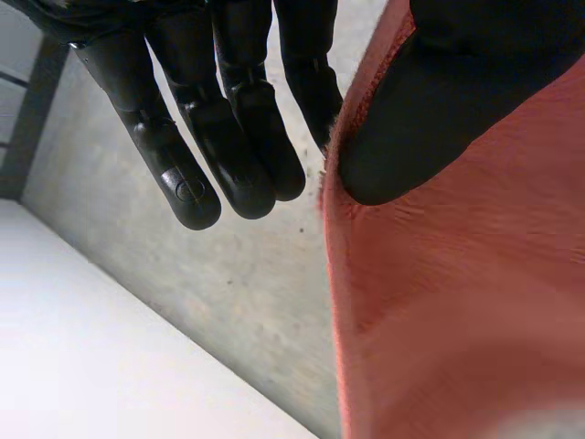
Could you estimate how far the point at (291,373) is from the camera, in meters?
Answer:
0.605m
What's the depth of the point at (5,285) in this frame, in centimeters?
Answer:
66.1cm
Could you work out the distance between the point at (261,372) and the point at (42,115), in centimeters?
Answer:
96.5cm
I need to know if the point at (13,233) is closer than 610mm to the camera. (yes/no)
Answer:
No
